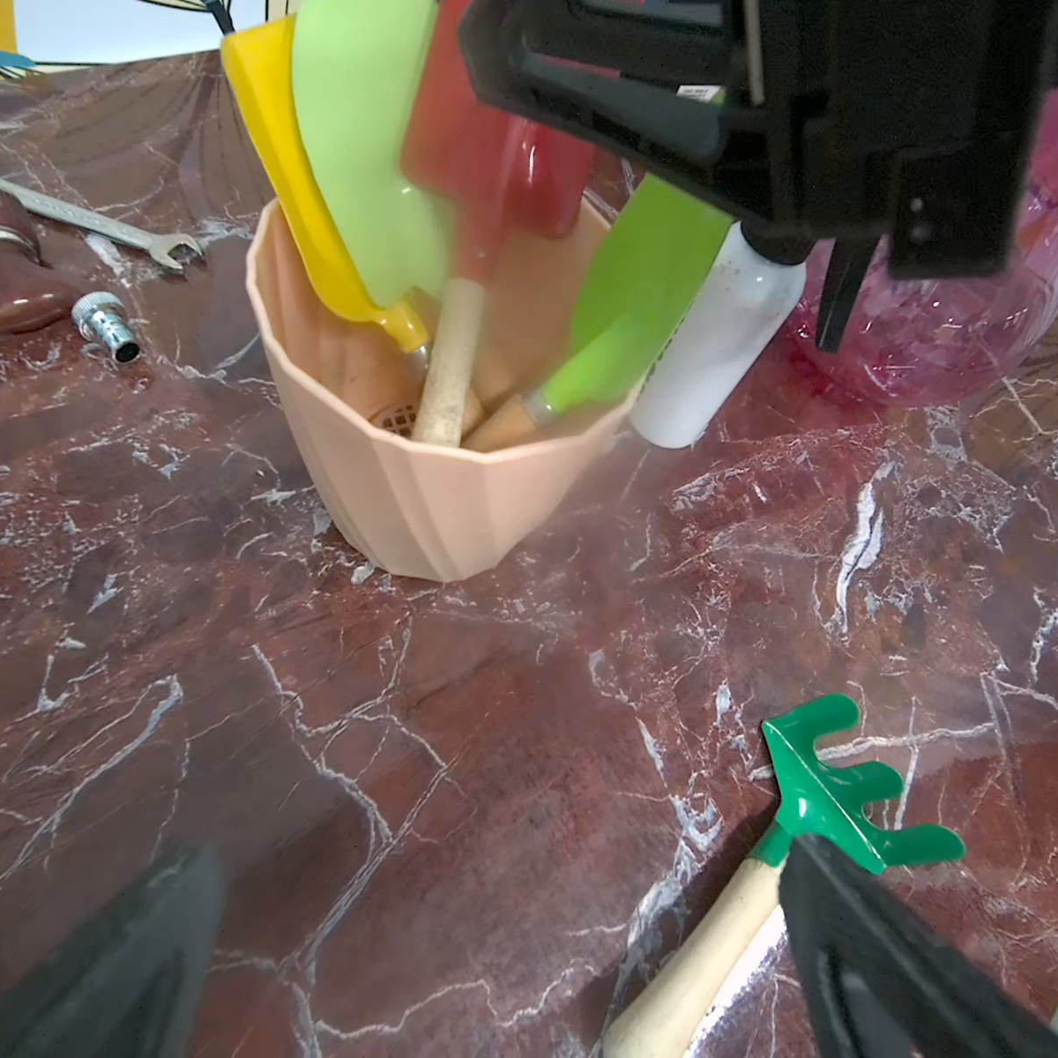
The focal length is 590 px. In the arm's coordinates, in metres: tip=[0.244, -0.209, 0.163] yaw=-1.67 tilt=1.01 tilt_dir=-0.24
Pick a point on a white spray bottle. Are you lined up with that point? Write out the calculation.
White spray bottle: at (715, 357)
Going straight down, the gripper lands at: (411, 882)
Gap right in the picture ≈ 0.127 m
Gap up in the picture ≈ 0.209 m
Picture right, in the arm's axes = (cos(yaw), sin(yaw)) = (cos(-1.67), sin(-1.67)) = (-0.099, -0.995)
Picture up, in the arm's axes = (-sin(yaw), cos(yaw)) = (0.995, -0.099)
Move = gap right * picture right + gap up * picture up = 0.127 * (-0.099, -0.995) + 0.209 * (0.995, -0.099) = (0.195, -0.147) m
Goal = tip + move = (0.244, -0.209) + (0.195, -0.147) = (0.439, -0.356) m
Distance to move = sqrt(0.195^2 + (-0.147)^2) = 0.244 m
Lined up (within 0.02 m)? 0.244 >= 0.02, so no
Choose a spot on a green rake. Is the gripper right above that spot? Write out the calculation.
Green rake: at (844, 788)
Going straight down, the gripper lands at: (411, 882)
Gap right in the picture ≈ 0.183 m
Gap up in the picture ≈ 0.033 m
Picture right, in the arm's axes = (cos(yaw), sin(yaw)) = (cos(-1.67), sin(-1.67)) = (-0.099, -0.995)
Picture up, in the arm's axes = (-sin(yaw), cos(yaw)) = (0.995, -0.099)
Move = gap right * picture right + gap up * picture up = 0.183 * (-0.099, -0.995) + 0.033 * (0.995, -0.099) = (0.015, -0.185) m
Goal = tip + move = (0.244, -0.209) + (0.015, -0.185) = (0.259, -0.394) m
Distance to move = sqrt(0.015^2 + (-0.185)^2) = 0.186 m
Lined up (within 0.02 m)? 0.186 >= 0.02, so no
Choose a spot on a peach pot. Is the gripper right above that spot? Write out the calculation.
Peach pot: at (432, 512)
Going straight down, the gripper lands at: (411, 882)
Gap right in the picture ≈ -0.008 m (as if seen from straight overhead; perspective puts the point's pixel right of the landing spot)
Gap up in the picture ≈ 0.099 m
Picture right, in the arm's axes = (cos(yaw), sin(yaw)) = (cos(-1.67), sin(-1.67)) = (-0.099, -0.995)
Picture up, in the arm's axes = (-sin(yaw), cos(yaw)) = (0.995, -0.099)
Move = gap right * picture right + gap up * picture up = -0.008 * (-0.099, -0.995) + 0.099 * (0.995, -0.099) = (0.099, -0.002) m
Goal = tip + move = (0.244, -0.209) + (0.099, -0.002) = (0.343, -0.211) m
Distance to move = sqrt(0.099^2 + (-0.002)^2) = 0.099 m
Lined up (within 0.02 m)? 0.099 >= 0.02, so no
